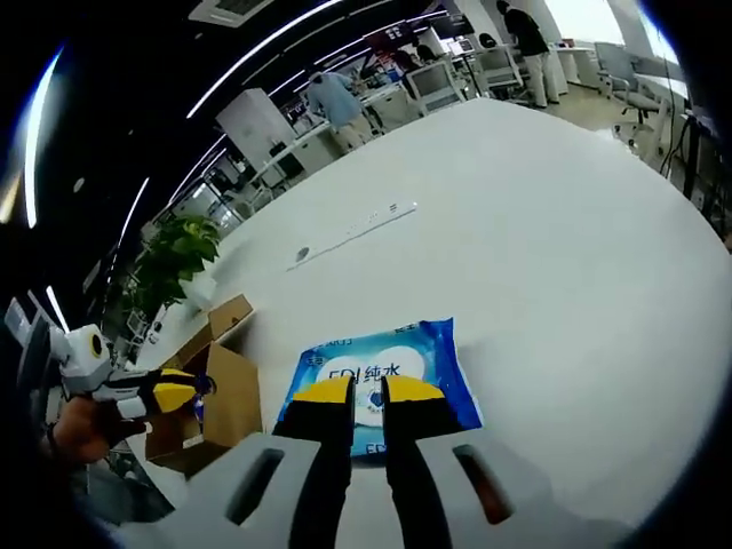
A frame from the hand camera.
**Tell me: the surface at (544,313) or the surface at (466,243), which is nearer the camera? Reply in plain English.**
The closer one is the surface at (544,313).

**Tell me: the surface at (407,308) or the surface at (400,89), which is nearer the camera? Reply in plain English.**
The closer one is the surface at (407,308).

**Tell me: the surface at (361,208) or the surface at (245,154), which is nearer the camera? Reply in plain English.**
The closer one is the surface at (361,208).

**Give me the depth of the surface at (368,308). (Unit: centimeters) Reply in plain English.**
Estimated at 30.7 centimeters.

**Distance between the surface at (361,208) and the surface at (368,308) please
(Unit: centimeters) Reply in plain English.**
Close to 26.3 centimeters.

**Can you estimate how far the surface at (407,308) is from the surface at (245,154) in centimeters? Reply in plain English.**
approx 594.5 centimeters

